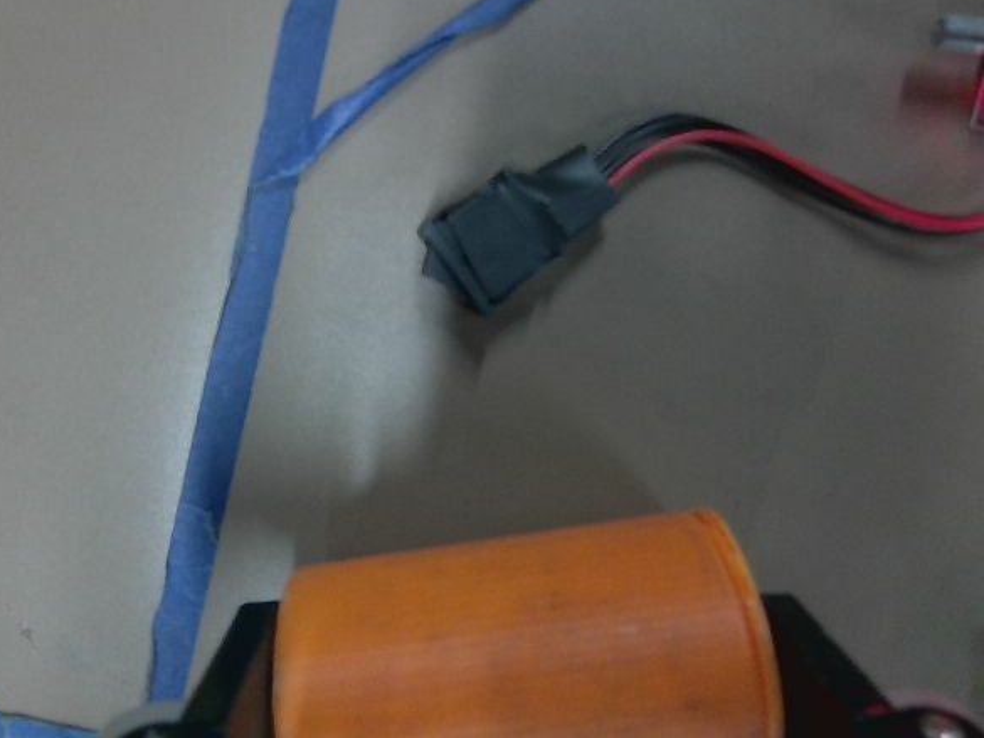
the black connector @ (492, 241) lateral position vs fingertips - 0.2 inches to the left
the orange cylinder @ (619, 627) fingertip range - 1.6 inches
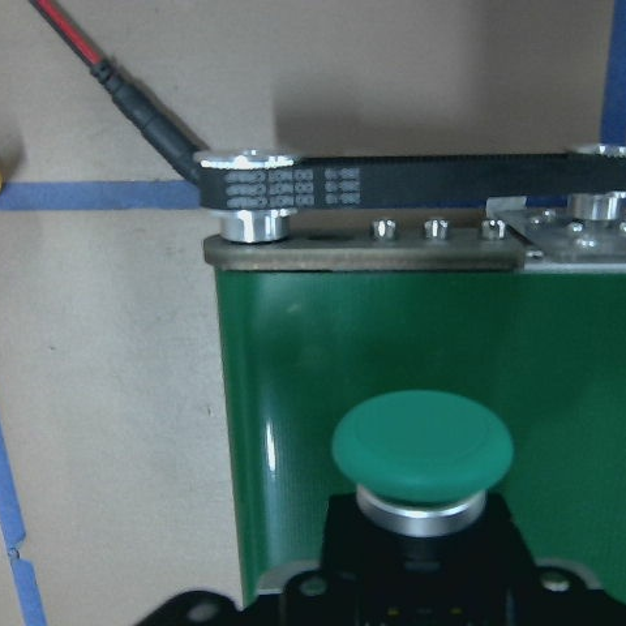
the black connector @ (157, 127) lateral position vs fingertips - 3.3 inches to the left
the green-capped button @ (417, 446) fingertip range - 1.3 inches
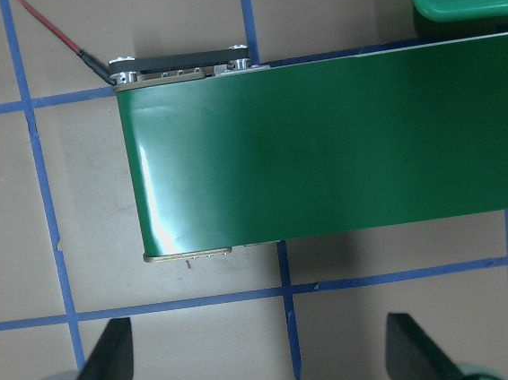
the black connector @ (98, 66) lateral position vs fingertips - 5.5 inches to the left
